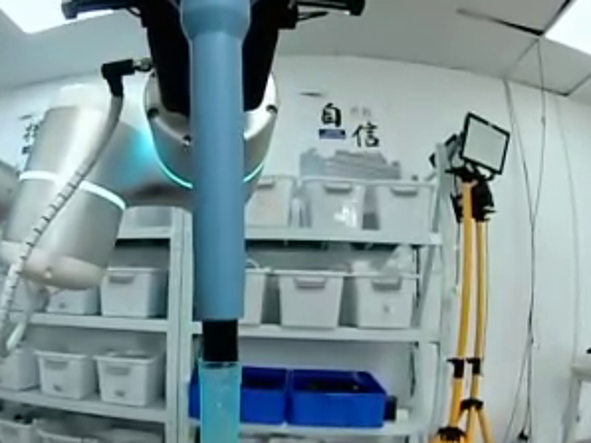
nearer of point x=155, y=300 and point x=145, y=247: point x=155, y=300
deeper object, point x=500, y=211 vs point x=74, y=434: point x=500, y=211
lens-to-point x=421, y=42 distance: 2.39 meters
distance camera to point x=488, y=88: 2.61 meters
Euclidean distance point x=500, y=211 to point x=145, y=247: 2.14 meters
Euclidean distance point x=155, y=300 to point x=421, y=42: 2.17 meters
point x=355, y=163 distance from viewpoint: 2.43 meters
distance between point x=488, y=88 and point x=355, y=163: 1.20 meters
